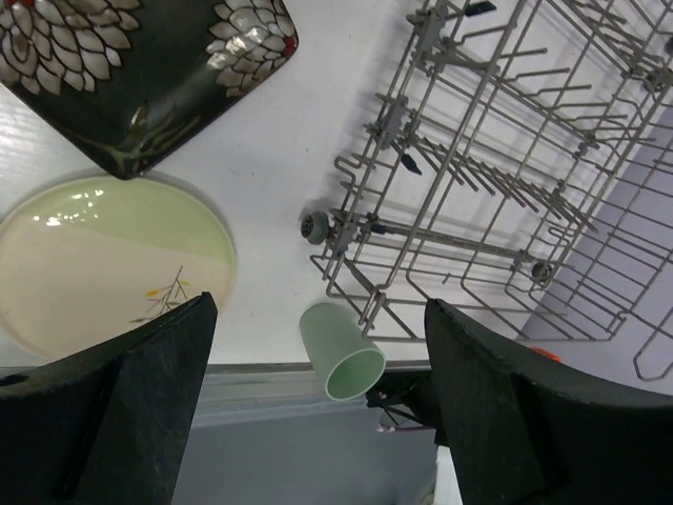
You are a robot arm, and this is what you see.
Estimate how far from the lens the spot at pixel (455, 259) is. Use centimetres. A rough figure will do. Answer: 59 cm.
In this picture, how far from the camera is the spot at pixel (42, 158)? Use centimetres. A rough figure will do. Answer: 32 cm.
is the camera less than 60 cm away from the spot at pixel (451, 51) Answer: Yes.
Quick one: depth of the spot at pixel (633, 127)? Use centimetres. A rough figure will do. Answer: 60 cm.
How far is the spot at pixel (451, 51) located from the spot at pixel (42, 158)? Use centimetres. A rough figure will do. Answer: 37 cm.
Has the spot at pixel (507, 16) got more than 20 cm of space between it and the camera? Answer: Yes.
